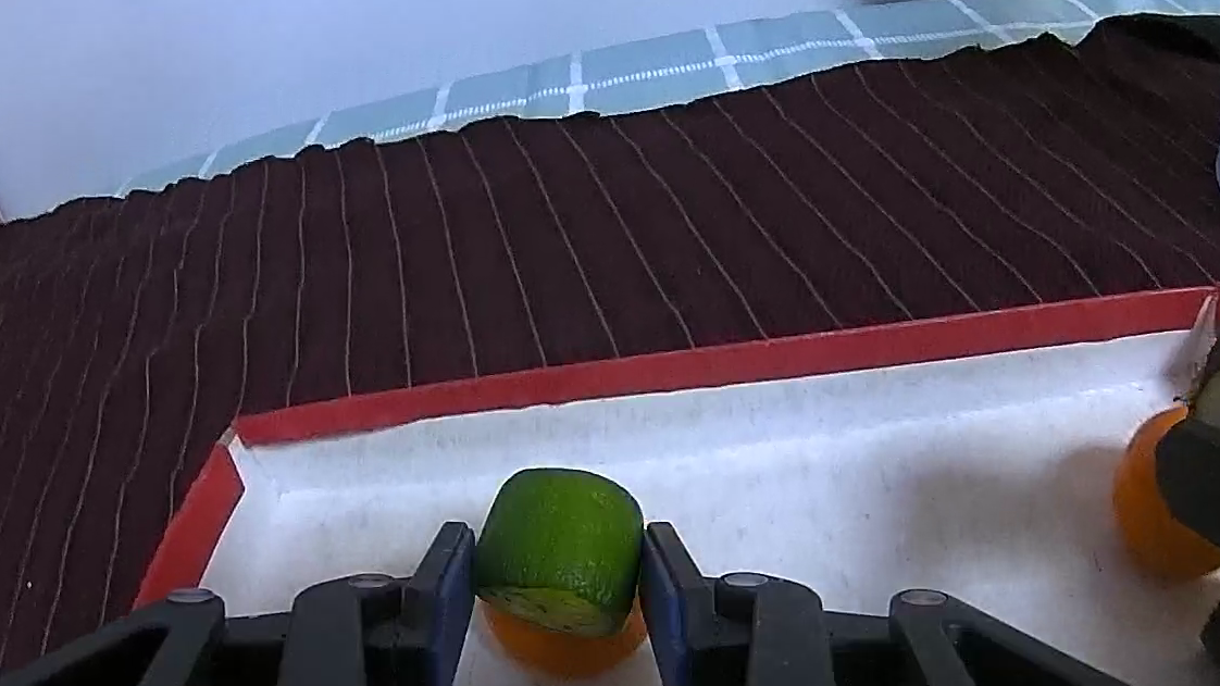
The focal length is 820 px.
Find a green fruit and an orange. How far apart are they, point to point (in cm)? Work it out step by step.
Green fruit: pixel (561, 538), depth ≈ 13.7 cm
Orange: pixel (1165, 548), depth ≈ 15.0 cm
Offset across the image ≈ 14.6 cm
Depth offset = 15.0 − 13.7 = 1.3 cm
Total distance = √(offset across the image² + depth offset²) = √(14.6² + 1.3²) = 14.7 cm
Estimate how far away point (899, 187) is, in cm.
31.8
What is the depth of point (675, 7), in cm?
71.9
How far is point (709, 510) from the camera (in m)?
0.219
